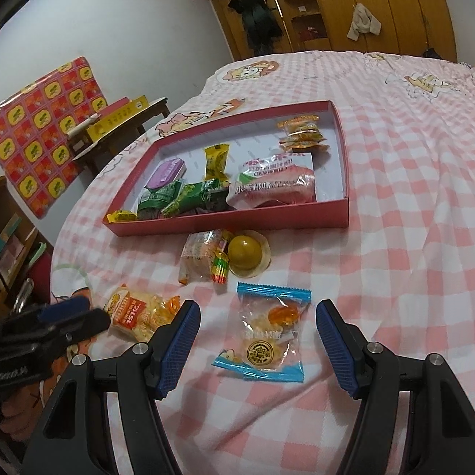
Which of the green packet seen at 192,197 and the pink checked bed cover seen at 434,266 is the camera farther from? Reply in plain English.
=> Of the pair the green packet seen at 192,197 and the pink checked bed cover seen at 434,266, the one farther out is the green packet.
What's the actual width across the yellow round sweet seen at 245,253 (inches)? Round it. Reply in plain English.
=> The yellow round sweet seen at 245,253 is roughly 1 in across.
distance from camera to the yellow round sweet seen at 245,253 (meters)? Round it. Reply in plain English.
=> The yellow round sweet seen at 245,253 is at a depth of 0.17 m.
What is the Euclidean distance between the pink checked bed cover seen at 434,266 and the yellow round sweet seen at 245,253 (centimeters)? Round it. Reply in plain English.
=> The straight-line distance between the pink checked bed cover seen at 434,266 and the yellow round sweet seen at 245,253 is 13 cm.
